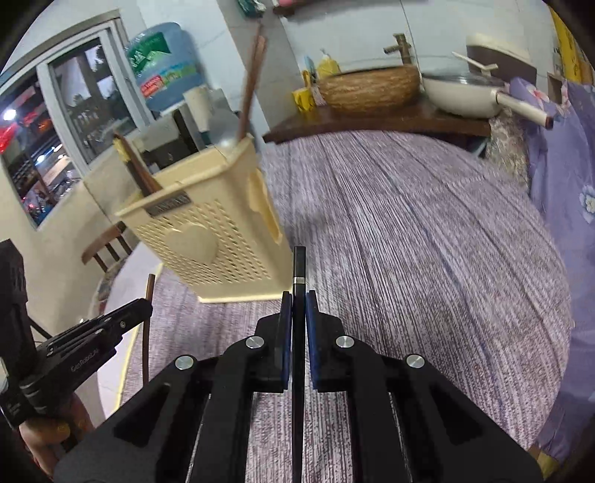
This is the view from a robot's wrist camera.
Which is the more distant of pixel (x=213, y=307) and pixel (x=481, y=297)? Answer: pixel (x=213, y=307)
does the camera sit more than 60 centimeters from pixel (x=270, y=79)
(Y/N) Answer: Y
what depth is pixel (x=322, y=212) at
Answer in cm. Answer: about 32.8 centimeters
Pixel (x=291, y=191) and pixel (x=453, y=363): which is further from the camera? Answer: pixel (x=291, y=191)
Could you estimate how far pixel (x=392, y=289) is from the camera in cm? Answer: about 20.7 centimeters
Compute the norm of the vector from pixel (x=481, y=297) to pixel (x=270, y=79). Answer in cm. Answer: about 102.1 centimeters
